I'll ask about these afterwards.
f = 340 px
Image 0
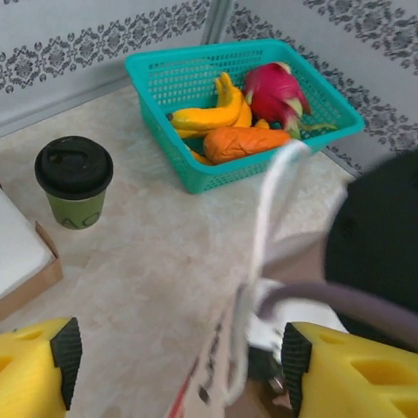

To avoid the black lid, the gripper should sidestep right.
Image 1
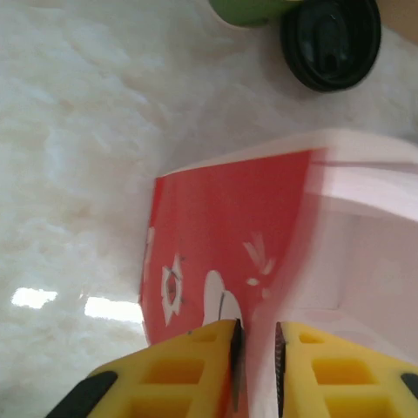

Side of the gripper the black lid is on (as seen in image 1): right
